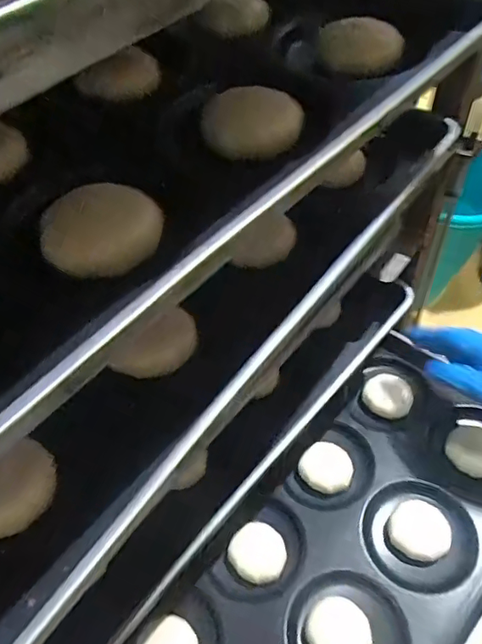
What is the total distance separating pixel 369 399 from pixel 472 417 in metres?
0.112

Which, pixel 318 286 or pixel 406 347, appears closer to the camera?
pixel 318 286

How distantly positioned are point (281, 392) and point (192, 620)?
241mm

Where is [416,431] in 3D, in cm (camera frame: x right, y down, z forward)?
(19.8, 12.3, 58.2)

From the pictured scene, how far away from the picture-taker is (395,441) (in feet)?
1.878

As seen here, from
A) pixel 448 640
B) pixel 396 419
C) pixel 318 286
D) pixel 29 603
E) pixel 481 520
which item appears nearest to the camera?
pixel 29 603

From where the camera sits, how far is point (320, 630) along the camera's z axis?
46.1cm

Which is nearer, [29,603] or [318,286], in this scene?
[29,603]

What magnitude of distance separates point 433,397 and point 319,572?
0.787ft

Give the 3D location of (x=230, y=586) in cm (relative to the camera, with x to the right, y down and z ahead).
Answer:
(-1.0, 25.5, 49.6)

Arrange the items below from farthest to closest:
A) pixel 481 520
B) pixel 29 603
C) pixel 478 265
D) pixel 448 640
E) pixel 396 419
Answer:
pixel 478 265
pixel 396 419
pixel 481 520
pixel 448 640
pixel 29 603

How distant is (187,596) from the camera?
0.489 metres

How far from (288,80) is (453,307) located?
4.262 feet

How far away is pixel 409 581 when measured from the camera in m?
0.482

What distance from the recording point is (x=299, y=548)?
50.6 cm

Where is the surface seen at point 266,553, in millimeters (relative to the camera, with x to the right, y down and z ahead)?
(25, 225, 499)

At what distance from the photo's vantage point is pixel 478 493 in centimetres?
52.3

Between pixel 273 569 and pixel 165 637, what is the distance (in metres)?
0.113

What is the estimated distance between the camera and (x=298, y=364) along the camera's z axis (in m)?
0.577

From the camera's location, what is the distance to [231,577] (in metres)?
0.502

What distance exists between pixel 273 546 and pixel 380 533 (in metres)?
0.107

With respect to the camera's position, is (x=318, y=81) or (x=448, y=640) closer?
(x=318, y=81)

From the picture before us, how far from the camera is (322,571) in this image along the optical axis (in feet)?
1.614
